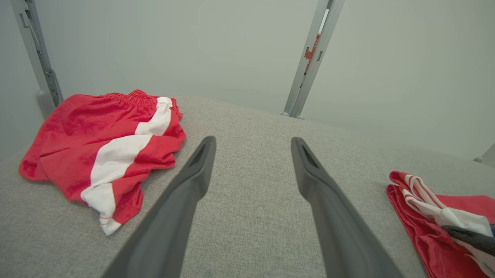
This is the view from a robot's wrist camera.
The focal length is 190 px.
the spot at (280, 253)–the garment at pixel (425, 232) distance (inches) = 7.2
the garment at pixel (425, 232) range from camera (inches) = 8.4
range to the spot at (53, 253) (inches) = 5.8
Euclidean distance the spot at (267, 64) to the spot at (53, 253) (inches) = 27.3
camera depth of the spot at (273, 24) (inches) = 24.7
